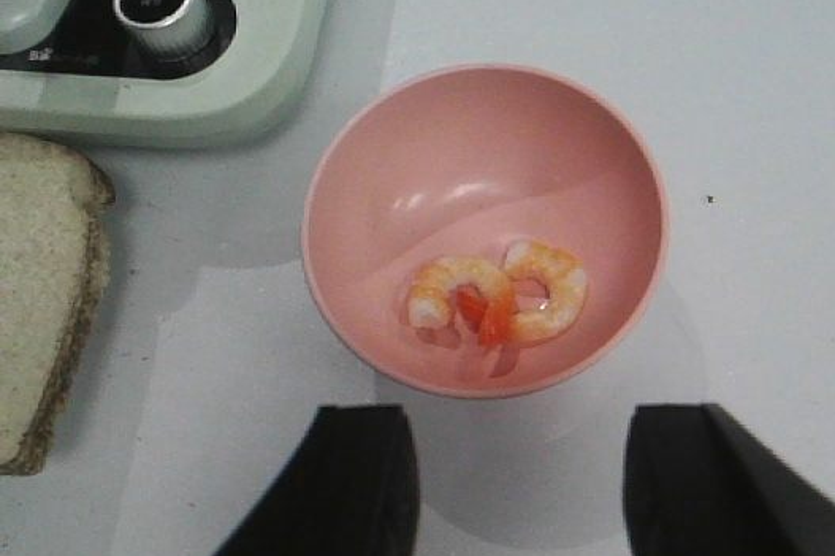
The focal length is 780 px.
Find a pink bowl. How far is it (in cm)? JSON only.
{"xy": [469, 160], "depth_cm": 33.8}
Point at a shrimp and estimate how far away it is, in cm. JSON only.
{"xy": [529, 260], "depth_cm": 32.7}
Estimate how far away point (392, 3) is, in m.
0.402
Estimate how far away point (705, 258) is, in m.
0.342
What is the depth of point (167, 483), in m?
0.315
